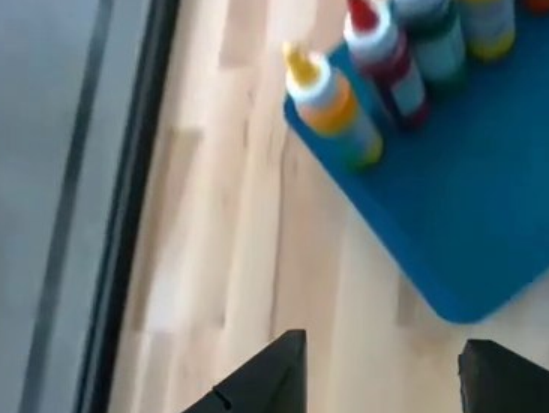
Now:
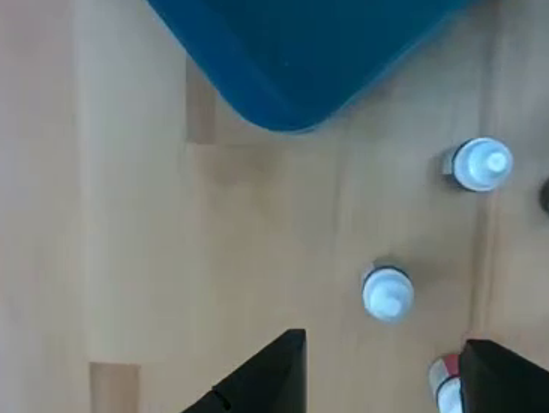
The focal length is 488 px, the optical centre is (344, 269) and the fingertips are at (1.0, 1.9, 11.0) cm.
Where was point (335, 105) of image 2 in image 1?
[492, 307]
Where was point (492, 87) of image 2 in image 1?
out of view
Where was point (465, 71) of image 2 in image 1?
out of view
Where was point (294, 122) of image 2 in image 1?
[465, 316]
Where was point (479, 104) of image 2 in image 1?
out of view
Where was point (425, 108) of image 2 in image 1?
out of view
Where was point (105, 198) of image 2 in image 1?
[344, 359]
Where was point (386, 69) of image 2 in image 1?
[526, 285]
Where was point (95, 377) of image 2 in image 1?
out of view
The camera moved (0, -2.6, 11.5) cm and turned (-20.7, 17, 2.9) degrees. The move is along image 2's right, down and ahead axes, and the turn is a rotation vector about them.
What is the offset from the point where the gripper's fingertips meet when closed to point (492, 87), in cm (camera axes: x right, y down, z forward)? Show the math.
In image 1: out of view, so can't triangulate
Estimated depth ~ 18.6 cm
Right of the camera = (x - centre x) * depth / focal length = (492 - 344) * 18.6 / 488 = 5.6 cm
Down from the camera = (y - centre y) * depth / focal length = (87 - 269) * 18.6 / 488 = -6.9 cm
From the fingertips = (right, down, depth) - fingertips = (5.6, -6.9, 18.6) - (1.0, 1.9, 11.0) = (4.6, -8.8, 7.6) cm
Between the fingers? no
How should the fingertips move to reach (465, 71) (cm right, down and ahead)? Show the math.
In image 1: out of view, so can't triangulate
Estimated depth ~ 18.5 cm
Right of the camera = (x - centre x) * depth / focal length = (465 - 344) * 18.5 / 488 = 4.6 cm
Down from the camera = (y - centre y) * depth / focal length = (71 - 269) * 18.5 / 488 = -7.5 cm
From the fingertips = (right, down, depth) - fingertips = (4.6, -7.5, 18.5) - (1.0, 1.9, 11.0) = (3.6, -9.4, 7.5) cm
Between the fingers? no
